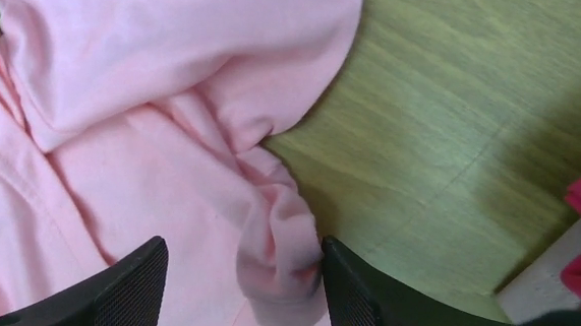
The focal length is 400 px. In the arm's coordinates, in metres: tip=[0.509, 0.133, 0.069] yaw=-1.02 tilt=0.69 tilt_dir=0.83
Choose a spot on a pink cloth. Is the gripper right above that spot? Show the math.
Pink cloth: at (100, 128)
Spot straight below the gripper: (249, 235)
Gap right in the picture ≈ -0.088 m
Gap up in the picture ≈ 0.041 m
Picture right, in the arm's axes = (cos(yaw), sin(yaw)) = (cos(-1.02), sin(-1.02)) = (0.523, -0.852)
Picture up, in the arm's axes = (-sin(yaw), cos(yaw)) = (0.852, 0.523)
Move = gap right * picture right + gap up * picture up = -0.088 * (0.523, -0.852) + 0.041 * (0.852, 0.523) = (-0.011, 0.096) m
New position = tip + move = (0.509, 0.133) + (-0.011, 0.096) = (0.498, 0.229) m
Length of the move = sqrt((-0.011)^2 + 0.096^2) = 0.097 m
Lined up (within 0.02 m)? 0.097 >= 0.02, so no
